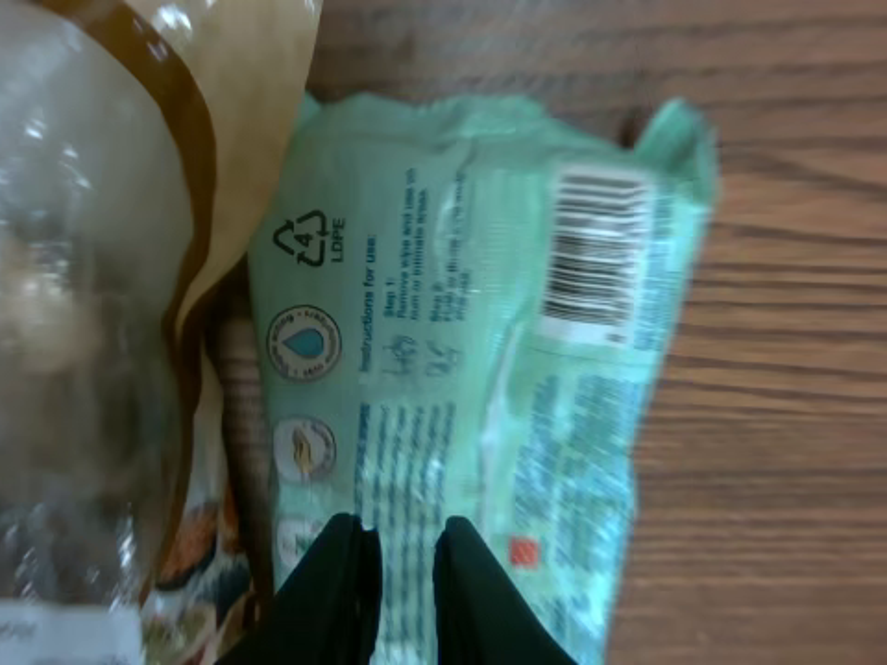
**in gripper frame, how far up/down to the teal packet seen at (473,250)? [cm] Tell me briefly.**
Go 4.1 cm up.

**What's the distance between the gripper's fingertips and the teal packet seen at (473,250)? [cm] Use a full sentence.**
The teal packet seen at (473,250) sits 4.9 cm from the gripper's fingertips.

